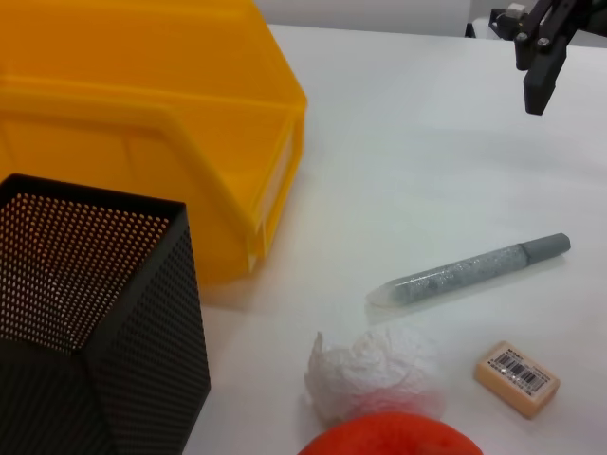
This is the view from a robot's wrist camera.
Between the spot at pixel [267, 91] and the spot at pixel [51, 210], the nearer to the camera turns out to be the spot at pixel [51, 210].
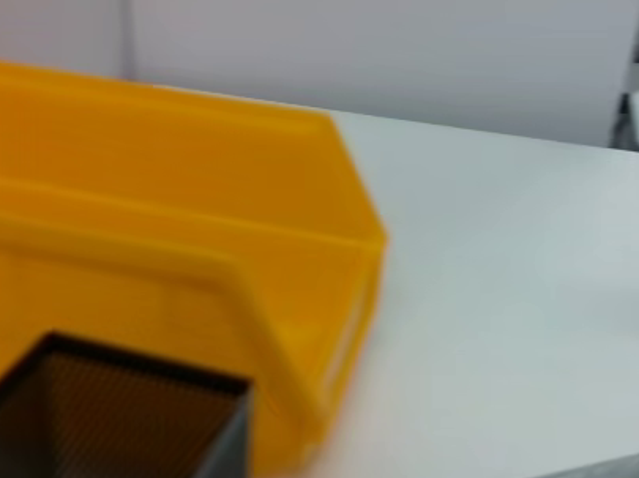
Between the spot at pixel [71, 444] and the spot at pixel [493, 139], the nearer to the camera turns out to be the spot at pixel [71, 444].
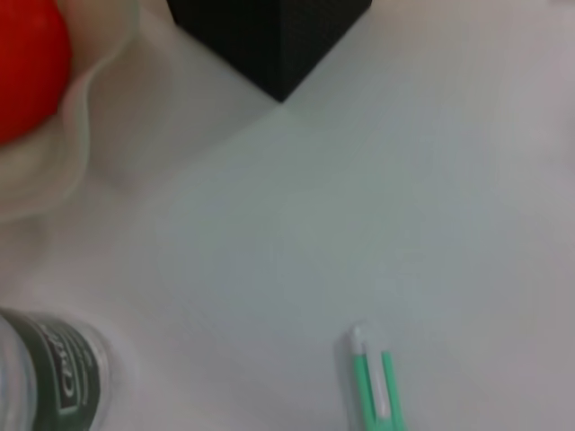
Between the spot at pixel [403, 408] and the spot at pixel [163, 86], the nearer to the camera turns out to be the spot at pixel [403, 408].
